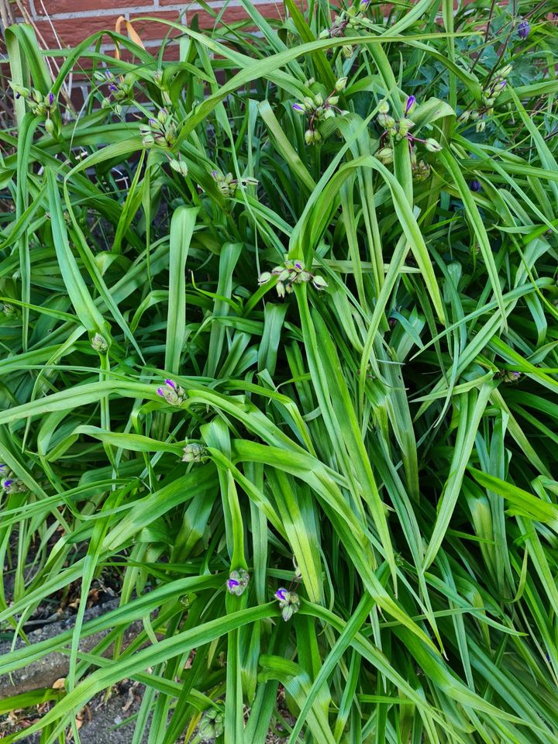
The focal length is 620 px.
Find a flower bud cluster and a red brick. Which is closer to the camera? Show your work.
Flower bud cluster: pixel (404, 133), depth ≈ 46.6 cm
Red brick: pixel (203, 20), depth ≈ 87.5 cm
Compare the depths: 46.6 < 87.5
Closer: flower bud cluster
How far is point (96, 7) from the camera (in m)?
0.852
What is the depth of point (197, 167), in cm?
52.7
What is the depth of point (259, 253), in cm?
59.8
